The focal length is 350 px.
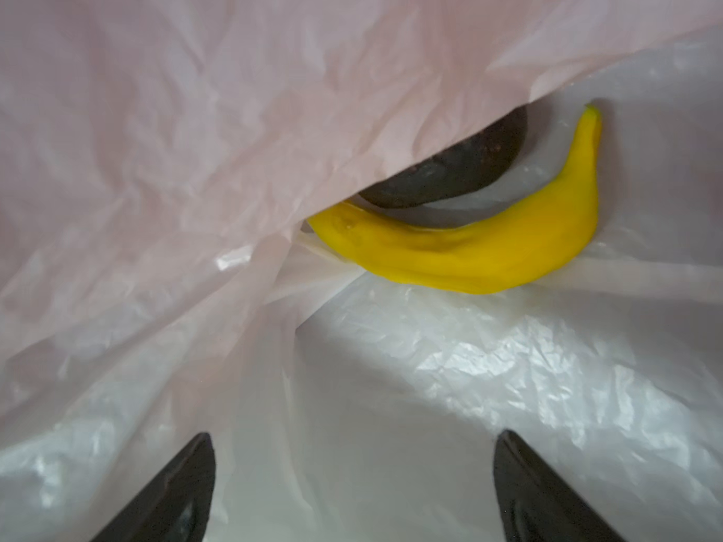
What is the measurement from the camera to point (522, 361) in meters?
0.171

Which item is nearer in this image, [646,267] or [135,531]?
[135,531]

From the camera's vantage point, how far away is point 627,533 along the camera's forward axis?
0.151 meters

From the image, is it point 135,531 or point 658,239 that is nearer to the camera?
point 135,531

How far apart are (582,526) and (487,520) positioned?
13.6 cm

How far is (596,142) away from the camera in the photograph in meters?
0.146

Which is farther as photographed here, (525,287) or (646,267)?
(525,287)

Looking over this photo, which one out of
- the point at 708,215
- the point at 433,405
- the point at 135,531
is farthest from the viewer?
the point at 433,405

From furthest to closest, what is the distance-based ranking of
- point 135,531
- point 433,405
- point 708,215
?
point 433,405
point 708,215
point 135,531

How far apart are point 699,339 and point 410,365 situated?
0.399ft

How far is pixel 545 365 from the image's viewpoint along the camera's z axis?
0.166 metres

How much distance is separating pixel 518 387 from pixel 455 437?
0.043 metres

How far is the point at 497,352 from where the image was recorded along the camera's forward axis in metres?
0.177

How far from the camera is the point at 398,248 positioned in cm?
17.1

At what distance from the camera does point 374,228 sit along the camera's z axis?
177 millimetres

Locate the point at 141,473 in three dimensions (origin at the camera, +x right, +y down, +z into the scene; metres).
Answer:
(-0.126, 0.108, 0.202)

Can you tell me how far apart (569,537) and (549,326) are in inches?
4.34

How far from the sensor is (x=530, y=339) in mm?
169

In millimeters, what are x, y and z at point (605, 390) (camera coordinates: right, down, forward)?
(103, 47, 154)

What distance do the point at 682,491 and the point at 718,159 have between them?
117 millimetres

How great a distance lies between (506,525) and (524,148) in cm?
14.3

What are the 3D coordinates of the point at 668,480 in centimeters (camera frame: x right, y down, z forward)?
(11.9, 7.5, 14.4)

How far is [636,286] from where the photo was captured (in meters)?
0.147
